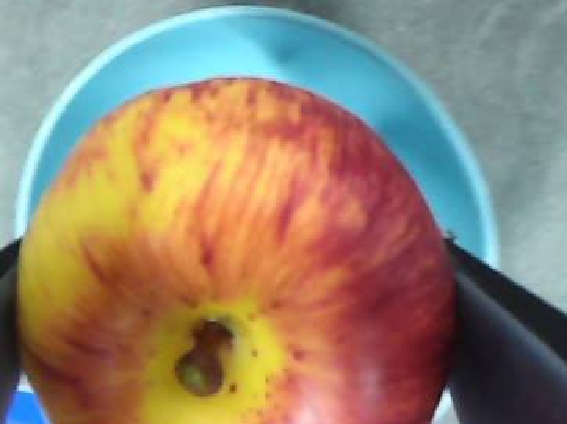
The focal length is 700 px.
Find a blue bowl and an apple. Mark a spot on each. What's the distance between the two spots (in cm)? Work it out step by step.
Blue bowl: pixel (220, 41), depth ≈ 18.9 cm
Apple: pixel (234, 271), depth ≈ 9.0 cm
Difference across the image ≈ 4.0 cm
Depth difference = 18.9 - 9.0 = 9.9 cm
Distance = √(difference across the image² + depth difference²) = √(4.0² + 9.9²) = 10.7 cm
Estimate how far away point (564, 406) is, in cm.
8.7
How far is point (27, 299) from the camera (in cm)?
10.0
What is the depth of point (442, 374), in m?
0.10
